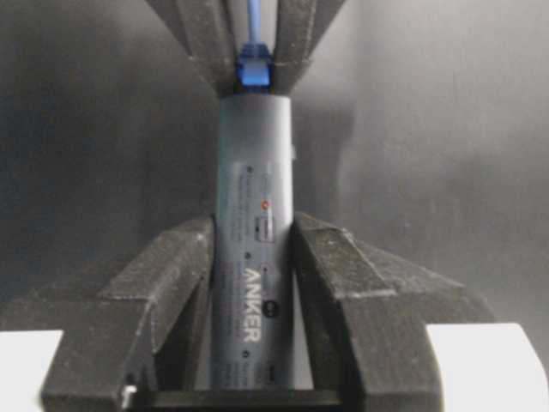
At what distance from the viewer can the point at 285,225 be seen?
14.6 centimetres

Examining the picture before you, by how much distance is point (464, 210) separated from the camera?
0.638 feet

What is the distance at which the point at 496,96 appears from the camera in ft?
0.655

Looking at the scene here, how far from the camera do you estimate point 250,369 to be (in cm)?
13.4

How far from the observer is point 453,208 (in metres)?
0.195

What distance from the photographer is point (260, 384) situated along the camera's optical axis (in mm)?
133

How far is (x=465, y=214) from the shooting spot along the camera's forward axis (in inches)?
7.66

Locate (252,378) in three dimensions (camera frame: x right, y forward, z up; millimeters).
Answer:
(-3, 133, -43)

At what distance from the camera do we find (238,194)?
146 mm

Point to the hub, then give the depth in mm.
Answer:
[255,232], 143 mm
